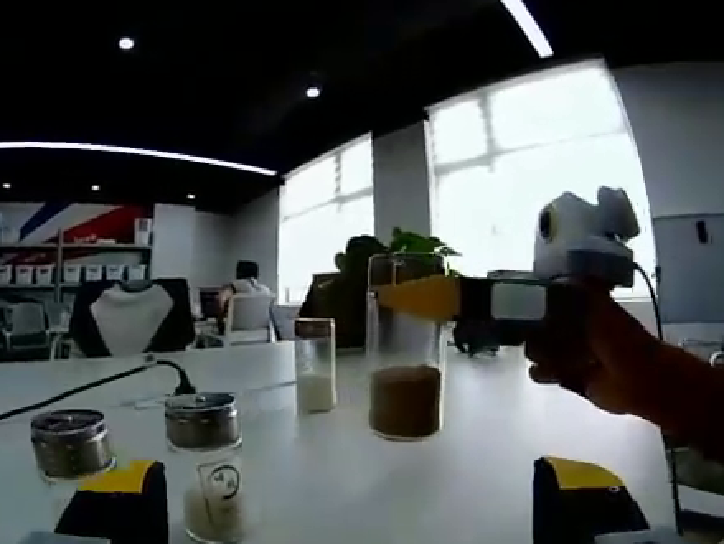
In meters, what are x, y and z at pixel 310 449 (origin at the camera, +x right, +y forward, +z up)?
(-0.050, 0.303, -0.171)

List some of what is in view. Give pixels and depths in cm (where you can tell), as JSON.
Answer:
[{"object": "black cable", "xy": [45, 401]}, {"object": "seasoning bottle", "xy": [406, 348], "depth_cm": 20.5}, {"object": "potted plant", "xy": [360, 256]}, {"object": "label", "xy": [210, 468], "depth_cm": 14.7}]

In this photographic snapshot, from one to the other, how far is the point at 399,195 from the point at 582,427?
2.906 meters

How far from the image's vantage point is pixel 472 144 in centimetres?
262.0

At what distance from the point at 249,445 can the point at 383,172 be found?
3.160 meters

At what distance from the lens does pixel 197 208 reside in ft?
16.634

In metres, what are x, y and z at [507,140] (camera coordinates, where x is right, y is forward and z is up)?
(1.119, 2.395, 1.042)

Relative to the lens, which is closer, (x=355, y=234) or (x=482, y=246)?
(x=482, y=246)

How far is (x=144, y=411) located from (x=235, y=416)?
322 mm

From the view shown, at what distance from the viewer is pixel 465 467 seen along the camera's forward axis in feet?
0.821

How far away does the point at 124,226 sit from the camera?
424.2cm

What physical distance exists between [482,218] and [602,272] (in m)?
2.507

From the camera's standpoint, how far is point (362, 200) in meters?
3.495

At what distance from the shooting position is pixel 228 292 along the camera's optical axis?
8.533ft

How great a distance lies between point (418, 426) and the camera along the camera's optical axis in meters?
0.202

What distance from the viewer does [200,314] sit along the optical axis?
9.836 ft

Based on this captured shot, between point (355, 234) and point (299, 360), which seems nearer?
point (299, 360)

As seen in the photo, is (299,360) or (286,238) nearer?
(299,360)
